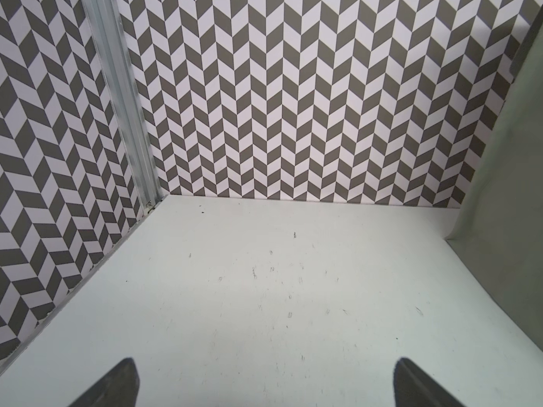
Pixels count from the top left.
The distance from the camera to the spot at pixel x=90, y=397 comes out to 6.4 cm.
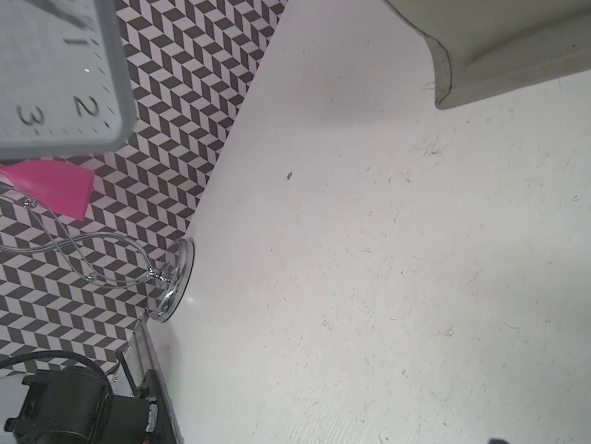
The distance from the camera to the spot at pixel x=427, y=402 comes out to 18.2 cm.
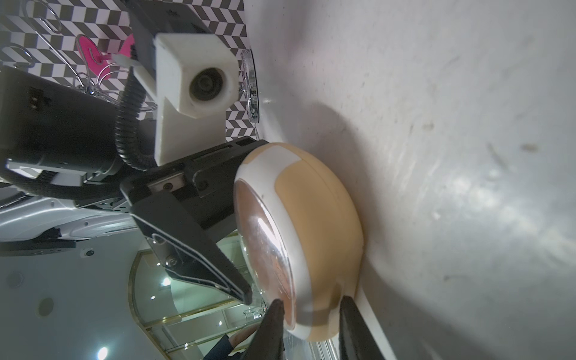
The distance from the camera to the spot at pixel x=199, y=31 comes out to 10.7 cm.
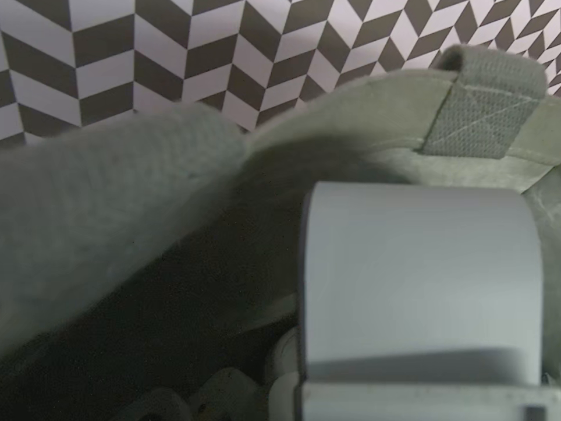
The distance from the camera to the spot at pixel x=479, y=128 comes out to 12.9 cm.
